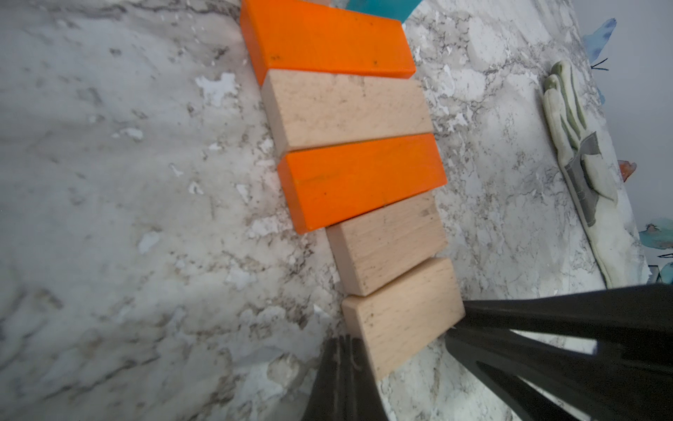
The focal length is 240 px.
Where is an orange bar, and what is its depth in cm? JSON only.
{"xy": [340, 181], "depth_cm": 9.7}
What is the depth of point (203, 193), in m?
0.083
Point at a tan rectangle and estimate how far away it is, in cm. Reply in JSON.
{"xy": [398, 319], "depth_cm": 10.0}
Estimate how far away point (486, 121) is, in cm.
19.7
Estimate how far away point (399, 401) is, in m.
0.111
